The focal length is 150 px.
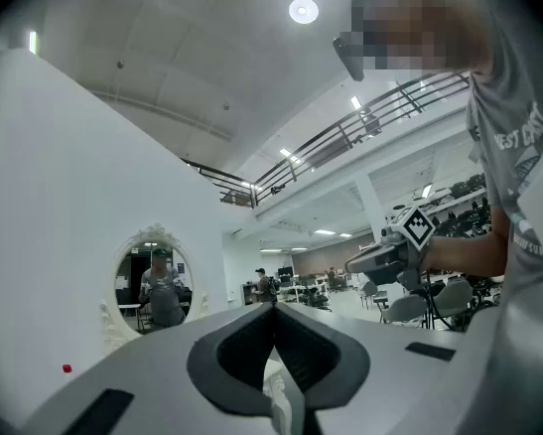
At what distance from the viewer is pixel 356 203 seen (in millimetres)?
3255

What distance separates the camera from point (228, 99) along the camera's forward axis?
3.478 m

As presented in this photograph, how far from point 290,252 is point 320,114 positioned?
14.825 ft

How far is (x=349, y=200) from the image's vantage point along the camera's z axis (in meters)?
3.072

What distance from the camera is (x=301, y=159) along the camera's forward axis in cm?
317.2

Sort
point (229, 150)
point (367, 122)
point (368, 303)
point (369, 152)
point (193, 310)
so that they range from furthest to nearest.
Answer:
point (229, 150) > point (368, 303) > point (367, 122) > point (369, 152) > point (193, 310)

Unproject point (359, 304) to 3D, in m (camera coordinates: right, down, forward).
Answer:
(2.614, 2.524, 3.600)

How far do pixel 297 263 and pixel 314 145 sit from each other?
3932mm

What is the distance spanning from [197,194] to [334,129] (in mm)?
2883

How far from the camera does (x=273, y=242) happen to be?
5026 millimetres

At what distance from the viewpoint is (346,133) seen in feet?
8.165

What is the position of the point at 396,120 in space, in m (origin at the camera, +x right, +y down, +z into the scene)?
(2.261, -1.828, 2.033)

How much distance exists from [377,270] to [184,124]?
18.457 feet

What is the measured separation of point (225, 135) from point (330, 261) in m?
5.585

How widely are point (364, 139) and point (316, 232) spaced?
10.055 feet

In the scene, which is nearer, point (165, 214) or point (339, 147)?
point (165, 214)

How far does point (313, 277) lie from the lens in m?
4.898

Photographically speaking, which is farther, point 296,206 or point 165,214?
point 296,206

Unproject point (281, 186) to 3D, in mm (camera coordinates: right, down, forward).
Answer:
(232, -743, 3518)

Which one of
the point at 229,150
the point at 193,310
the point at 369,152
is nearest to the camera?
the point at 193,310

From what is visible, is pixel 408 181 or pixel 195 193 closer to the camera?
pixel 195 193

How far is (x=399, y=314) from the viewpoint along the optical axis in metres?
1.009

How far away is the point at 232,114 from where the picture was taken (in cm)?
389.4
